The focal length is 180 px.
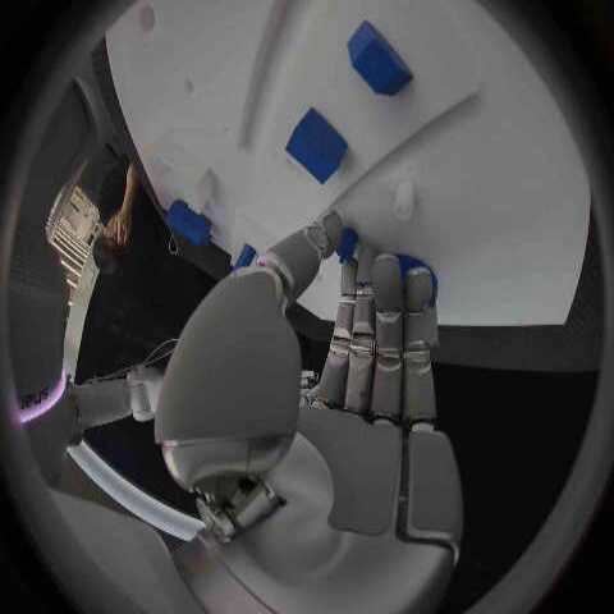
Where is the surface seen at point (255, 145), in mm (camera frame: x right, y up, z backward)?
(-35, 83, -90)

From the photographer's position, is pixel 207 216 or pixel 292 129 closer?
pixel 292 129

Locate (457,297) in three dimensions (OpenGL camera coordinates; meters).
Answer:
(0.126, 0.008, -0.119)

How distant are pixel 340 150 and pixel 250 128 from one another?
0.204 ft

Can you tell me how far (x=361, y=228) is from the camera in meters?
0.12

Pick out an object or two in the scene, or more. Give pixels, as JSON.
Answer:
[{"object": "board", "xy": [500, 193]}]

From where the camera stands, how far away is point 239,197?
0.465ft

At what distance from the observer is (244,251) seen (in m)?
0.18

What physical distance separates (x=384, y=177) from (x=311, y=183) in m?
0.04

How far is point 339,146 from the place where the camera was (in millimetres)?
60

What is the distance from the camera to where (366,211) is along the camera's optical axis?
0.332 feet

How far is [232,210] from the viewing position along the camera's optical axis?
0.540 ft

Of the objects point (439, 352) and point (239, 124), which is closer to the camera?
point (239, 124)

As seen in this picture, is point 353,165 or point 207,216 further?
point 207,216

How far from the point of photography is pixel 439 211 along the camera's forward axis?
0.245ft

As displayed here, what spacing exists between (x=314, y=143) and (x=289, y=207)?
7.3 centimetres

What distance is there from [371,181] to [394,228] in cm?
3.2

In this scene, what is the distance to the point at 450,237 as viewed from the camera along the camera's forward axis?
0.08 m
